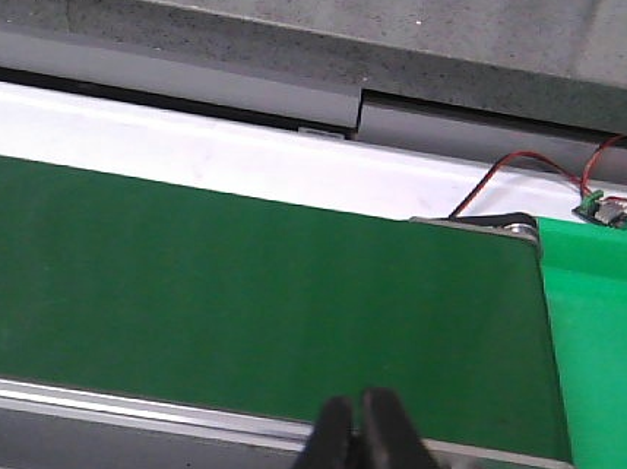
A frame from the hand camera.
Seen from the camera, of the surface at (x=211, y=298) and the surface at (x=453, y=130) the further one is the surface at (x=453, y=130).
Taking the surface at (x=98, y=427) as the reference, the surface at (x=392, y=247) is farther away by 8.5 cm.
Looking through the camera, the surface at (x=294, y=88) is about 57.5 cm away.
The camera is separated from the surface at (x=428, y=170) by 57.4 cm.
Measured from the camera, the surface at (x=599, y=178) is 58.7 cm away.
